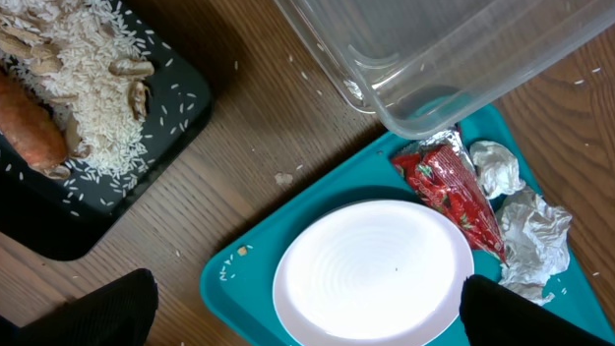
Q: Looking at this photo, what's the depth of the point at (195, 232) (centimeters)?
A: That's 28.7 centimeters.
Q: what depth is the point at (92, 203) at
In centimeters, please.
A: About 26.8 centimeters.
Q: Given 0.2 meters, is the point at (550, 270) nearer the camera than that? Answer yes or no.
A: no
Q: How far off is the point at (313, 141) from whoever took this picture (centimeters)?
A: The camera is 26.3 centimeters from the point at (313, 141).
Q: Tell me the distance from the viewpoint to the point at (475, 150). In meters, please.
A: 0.258 meters, roughly.
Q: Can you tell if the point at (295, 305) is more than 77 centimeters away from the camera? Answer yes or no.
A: no
